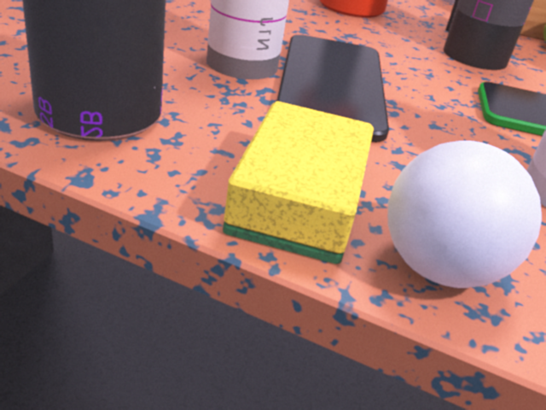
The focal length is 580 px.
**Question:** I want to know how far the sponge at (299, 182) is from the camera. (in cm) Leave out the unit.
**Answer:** 26.7

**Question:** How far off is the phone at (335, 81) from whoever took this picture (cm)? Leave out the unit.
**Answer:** 42.7

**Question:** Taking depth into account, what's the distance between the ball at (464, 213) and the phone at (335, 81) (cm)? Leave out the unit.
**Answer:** 21.8

